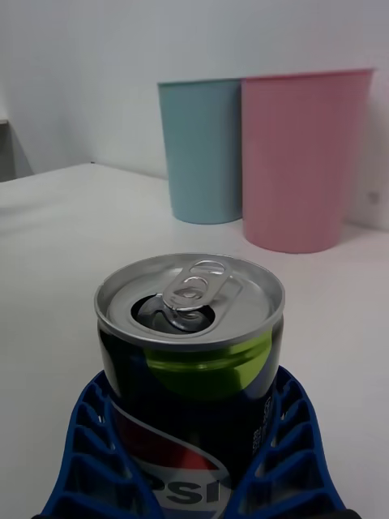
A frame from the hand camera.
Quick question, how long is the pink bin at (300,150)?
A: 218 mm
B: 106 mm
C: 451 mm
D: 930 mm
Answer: A: 218 mm
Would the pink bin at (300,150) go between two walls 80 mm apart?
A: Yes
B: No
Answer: B: No
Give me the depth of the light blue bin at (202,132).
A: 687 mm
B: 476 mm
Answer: B: 476 mm
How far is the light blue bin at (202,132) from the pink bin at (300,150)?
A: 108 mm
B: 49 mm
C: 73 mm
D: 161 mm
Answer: D: 161 mm
